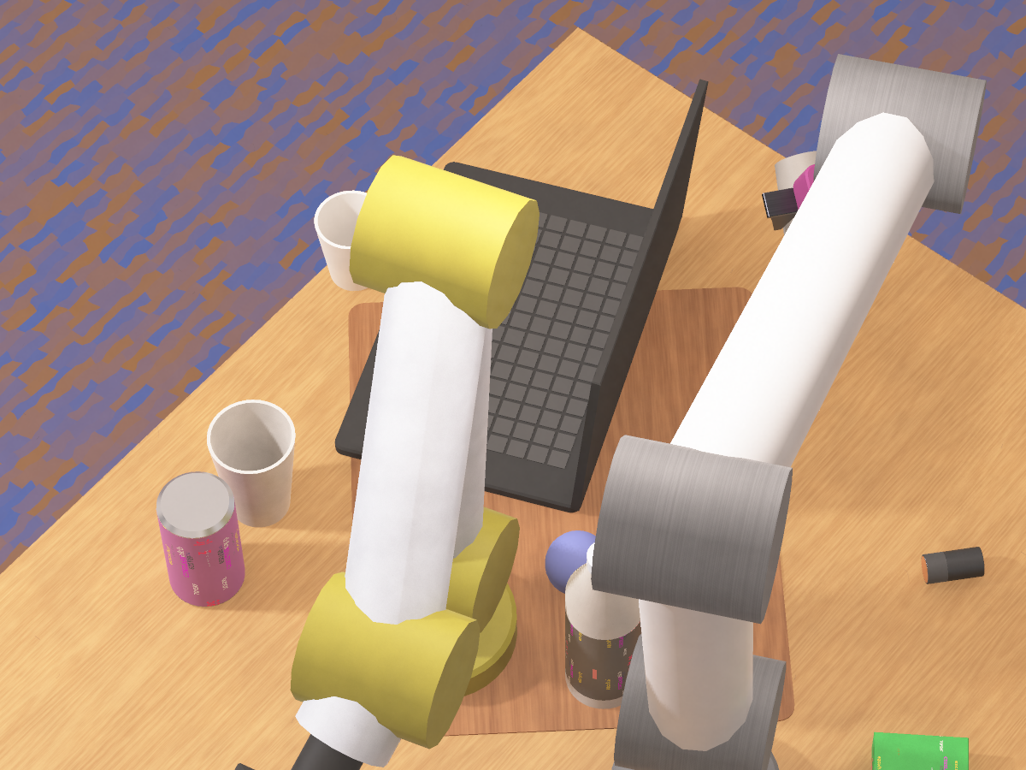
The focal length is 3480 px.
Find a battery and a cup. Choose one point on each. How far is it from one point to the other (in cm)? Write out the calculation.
Battery: pixel (952, 565), depth ≈ 298.8 cm
Cup: pixel (255, 459), depth ≈ 305.3 cm
Gap in the image plane ≈ 61.1 cm
Depth gap = 305.3 − 298.8 = 6.5 cm
Straight-line distance = √(gap in the image plane² + depth gap²) = √(61.1² + 6.5²) = 61.4 cm
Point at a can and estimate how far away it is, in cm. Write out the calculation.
Position in the image: (201, 538)
Opposite edges: (163, 545), (239, 532)
Span in pixels = √((239 − 163)² + (545 − 532)²) = 77 px
True span ≈ 6.5 cm
Depth = focal length × true span ÷ span in pixels = 3480 × 6.5 ÷ 77 = 293.8 cm
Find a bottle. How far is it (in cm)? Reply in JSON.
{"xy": [598, 640], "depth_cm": 284.4}
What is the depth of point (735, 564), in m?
2.311
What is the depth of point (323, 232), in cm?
316.0
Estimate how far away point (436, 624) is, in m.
2.569
